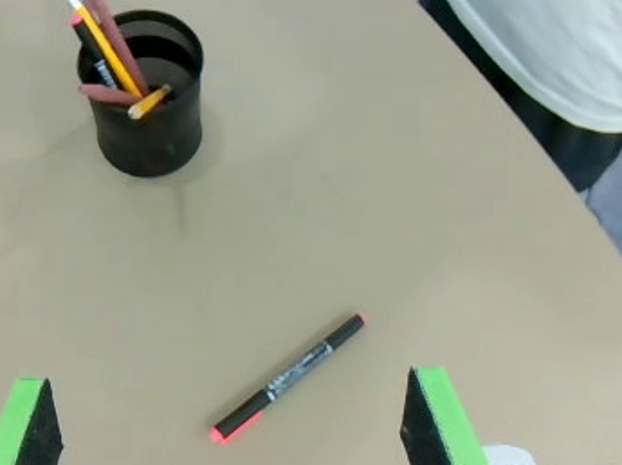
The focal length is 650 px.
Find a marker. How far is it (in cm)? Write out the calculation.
Position in the image: (249, 411)
Edges: (213, 441), (364, 317)
Apparent size = √((364 − 213)² + (441 − 317)²) = 195 px
Actual size ≈ 13.4 cm
Distance from the camera = focal length × actual size / apparent size = 650 × 13.4 / 195 = 44.7 cm
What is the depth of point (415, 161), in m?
0.505
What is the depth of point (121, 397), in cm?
42.9
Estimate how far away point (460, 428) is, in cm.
11.0
